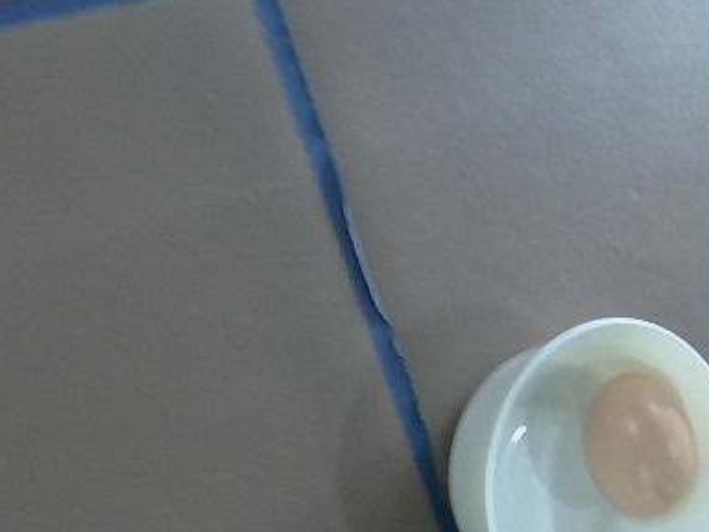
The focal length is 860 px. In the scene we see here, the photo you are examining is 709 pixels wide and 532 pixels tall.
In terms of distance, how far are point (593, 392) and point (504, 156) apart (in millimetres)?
106

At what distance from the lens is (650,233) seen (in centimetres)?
38.8

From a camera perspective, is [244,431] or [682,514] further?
[682,514]

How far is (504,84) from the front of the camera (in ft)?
1.19

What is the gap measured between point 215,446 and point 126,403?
34 millimetres

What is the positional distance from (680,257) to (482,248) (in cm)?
10.7

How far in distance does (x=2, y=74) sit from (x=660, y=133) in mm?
277

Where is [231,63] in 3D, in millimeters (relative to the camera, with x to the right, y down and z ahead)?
(-44, -72, 315)

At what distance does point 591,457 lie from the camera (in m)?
0.34

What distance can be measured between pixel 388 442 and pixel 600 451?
0.284 feet

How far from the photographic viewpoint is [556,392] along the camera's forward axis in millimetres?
352

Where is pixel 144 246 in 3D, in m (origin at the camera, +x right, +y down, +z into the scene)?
(-0.071, -0.006, 0.295)

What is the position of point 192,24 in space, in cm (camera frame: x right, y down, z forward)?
(-5.7, -8.5, 31.2)

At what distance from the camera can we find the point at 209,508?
0.29 m

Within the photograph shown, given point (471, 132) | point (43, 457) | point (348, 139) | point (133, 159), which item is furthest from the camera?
point (471, 132)

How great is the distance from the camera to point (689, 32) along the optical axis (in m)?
0.41

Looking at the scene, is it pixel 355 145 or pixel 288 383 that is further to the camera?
pixel 355 145

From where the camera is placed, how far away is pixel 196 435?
0.29m

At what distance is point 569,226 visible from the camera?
1.212 ft

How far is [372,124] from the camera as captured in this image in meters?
0.34

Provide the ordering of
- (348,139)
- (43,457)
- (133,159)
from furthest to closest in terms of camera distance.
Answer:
(348,139) → (133,159) → (43,457)

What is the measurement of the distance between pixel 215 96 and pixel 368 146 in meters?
0.06

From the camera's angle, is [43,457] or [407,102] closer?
[43,457]
